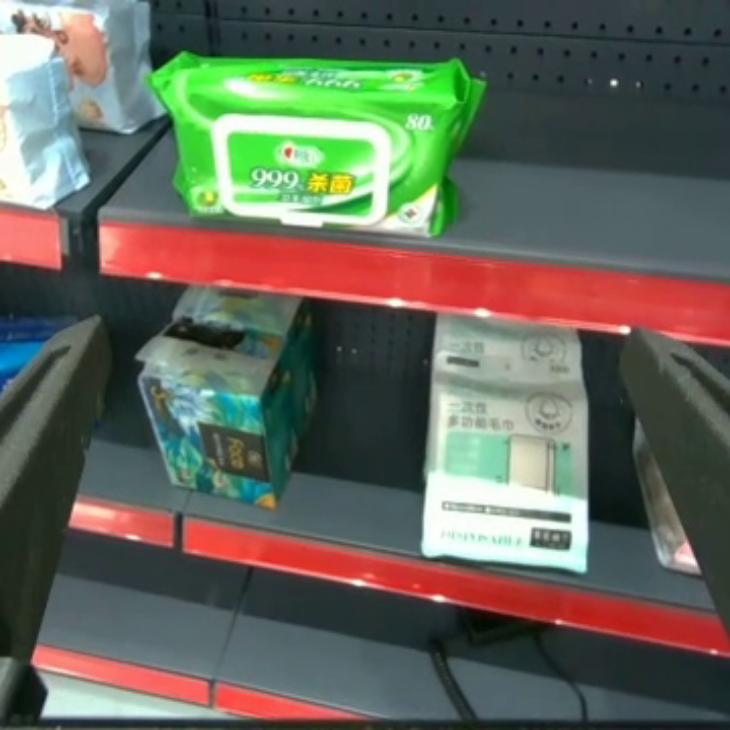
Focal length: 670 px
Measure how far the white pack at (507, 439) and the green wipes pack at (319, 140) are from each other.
about 416 millimeters

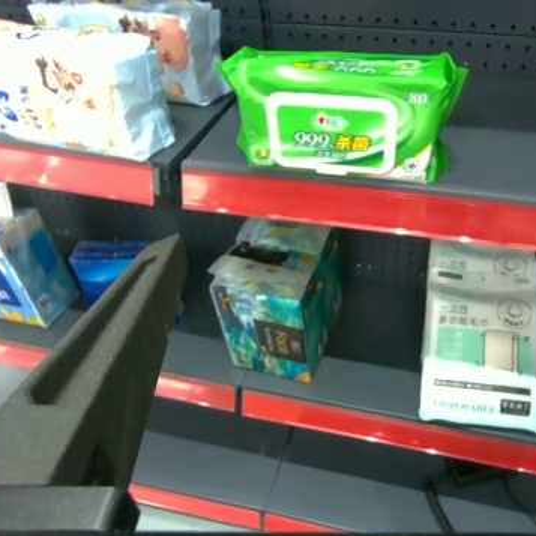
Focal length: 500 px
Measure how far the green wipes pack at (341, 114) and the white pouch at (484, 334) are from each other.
about 416 millimeters

